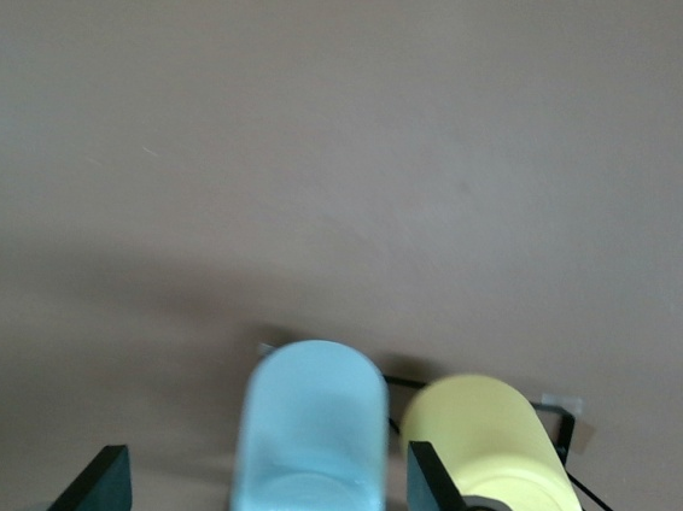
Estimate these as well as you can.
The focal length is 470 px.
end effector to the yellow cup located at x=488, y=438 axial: 0.040 meters.
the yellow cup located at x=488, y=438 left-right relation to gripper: Right.
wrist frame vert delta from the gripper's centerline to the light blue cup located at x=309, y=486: Down 0.025 meters.
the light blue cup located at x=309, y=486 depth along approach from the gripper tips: 0.021 meters.
